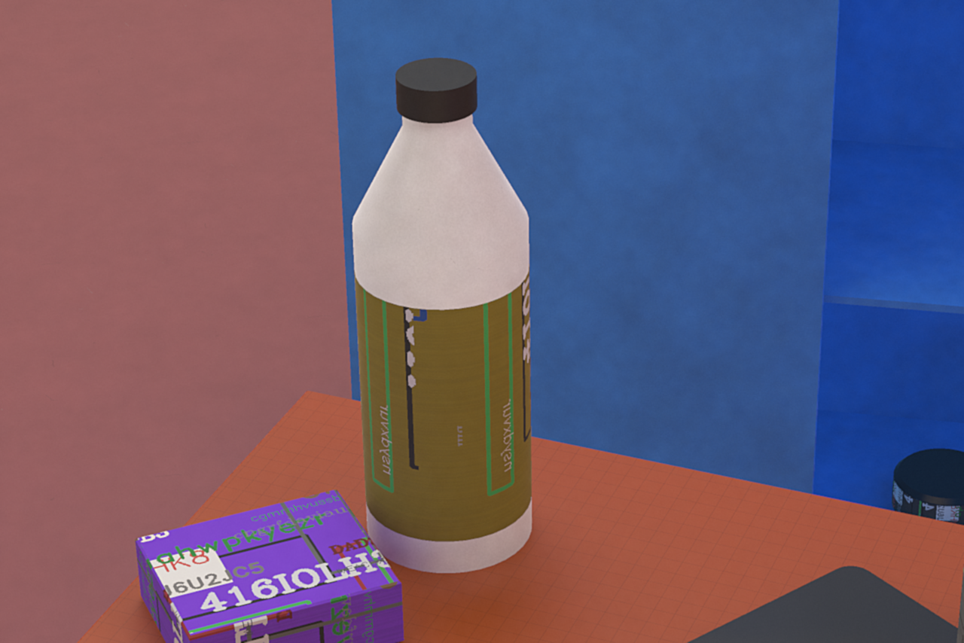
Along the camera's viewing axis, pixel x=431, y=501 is 988 millimetres out.
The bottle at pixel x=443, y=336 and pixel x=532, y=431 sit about 1065 millimetres from each other.
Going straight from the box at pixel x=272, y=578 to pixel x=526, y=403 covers 122 millimetres.
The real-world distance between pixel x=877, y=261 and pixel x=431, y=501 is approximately 1031 millimetres.
